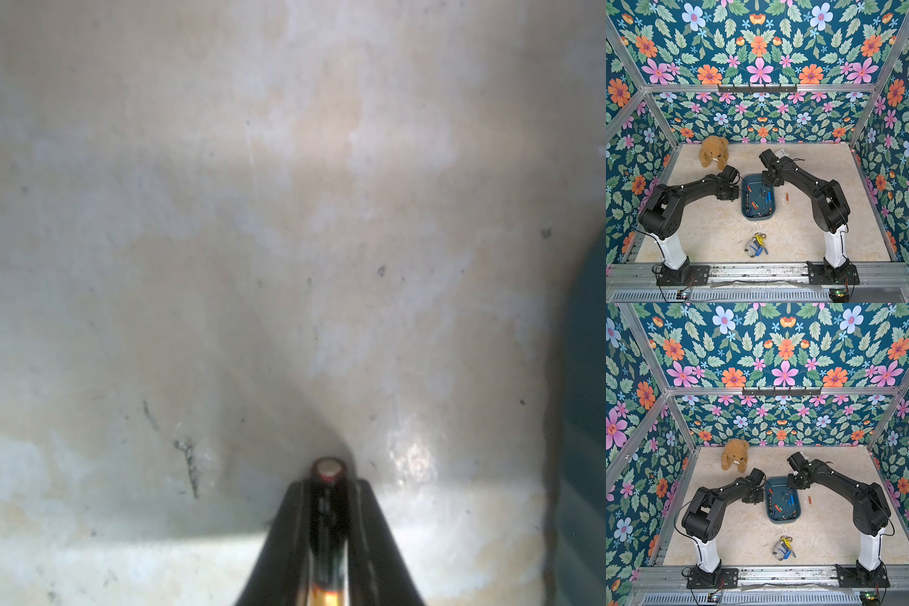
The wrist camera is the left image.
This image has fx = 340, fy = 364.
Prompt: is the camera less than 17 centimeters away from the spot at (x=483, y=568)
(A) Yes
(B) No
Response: (A)

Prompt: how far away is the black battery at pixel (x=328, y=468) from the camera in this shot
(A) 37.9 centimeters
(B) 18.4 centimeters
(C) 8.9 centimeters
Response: (C)

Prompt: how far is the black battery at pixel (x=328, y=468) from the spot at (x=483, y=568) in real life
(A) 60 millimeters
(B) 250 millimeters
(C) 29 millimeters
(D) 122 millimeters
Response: (A)

